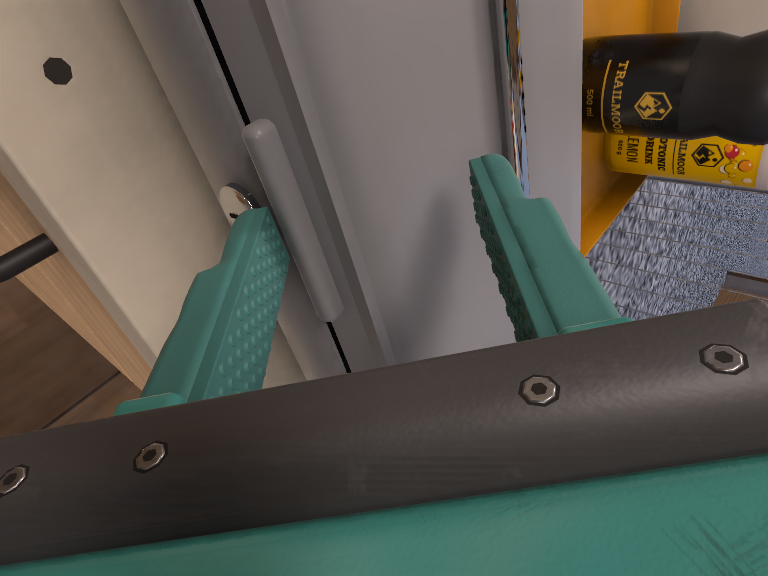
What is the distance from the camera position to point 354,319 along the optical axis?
0.17 meters

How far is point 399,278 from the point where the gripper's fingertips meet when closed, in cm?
2.4

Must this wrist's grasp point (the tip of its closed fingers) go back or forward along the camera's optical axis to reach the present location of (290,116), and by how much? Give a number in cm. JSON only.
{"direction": "back", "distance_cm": 2.4}

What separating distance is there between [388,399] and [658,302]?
6204 mm

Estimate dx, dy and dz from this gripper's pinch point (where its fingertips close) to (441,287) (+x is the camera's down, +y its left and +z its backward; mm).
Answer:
(23, -24, -30)

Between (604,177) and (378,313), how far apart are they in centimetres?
43.0

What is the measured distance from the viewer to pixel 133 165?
173 mm

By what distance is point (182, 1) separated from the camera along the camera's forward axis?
0.405 feet

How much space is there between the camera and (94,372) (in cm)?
106.0

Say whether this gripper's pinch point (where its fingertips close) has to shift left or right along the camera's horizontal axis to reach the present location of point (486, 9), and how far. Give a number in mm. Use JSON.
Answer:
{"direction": "right", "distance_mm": 36}

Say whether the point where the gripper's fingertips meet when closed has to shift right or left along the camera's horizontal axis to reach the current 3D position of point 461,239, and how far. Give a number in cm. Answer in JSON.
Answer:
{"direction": "right", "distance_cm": 3.2}

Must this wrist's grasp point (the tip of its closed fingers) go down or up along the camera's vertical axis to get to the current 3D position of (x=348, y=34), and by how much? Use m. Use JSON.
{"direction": "up", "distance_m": 0.038}

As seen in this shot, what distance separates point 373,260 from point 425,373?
0.293 feet

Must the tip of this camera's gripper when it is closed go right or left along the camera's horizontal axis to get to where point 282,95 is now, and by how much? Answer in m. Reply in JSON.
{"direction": "left", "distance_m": 0.022}

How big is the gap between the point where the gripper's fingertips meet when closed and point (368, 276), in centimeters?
2.0

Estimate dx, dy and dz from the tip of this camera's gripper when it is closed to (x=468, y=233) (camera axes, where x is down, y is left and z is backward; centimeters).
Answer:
(0.3, -3.5, -3.5)

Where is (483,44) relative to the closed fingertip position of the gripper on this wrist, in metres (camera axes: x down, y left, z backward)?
(-0.056, -0.035, -0.011)

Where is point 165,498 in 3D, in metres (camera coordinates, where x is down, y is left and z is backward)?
(0.025, 0.026, -0.060)

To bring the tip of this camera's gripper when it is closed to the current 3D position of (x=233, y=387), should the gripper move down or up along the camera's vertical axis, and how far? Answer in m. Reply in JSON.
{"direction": "down", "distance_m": 0.043}

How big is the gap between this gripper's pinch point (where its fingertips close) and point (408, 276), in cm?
2.6
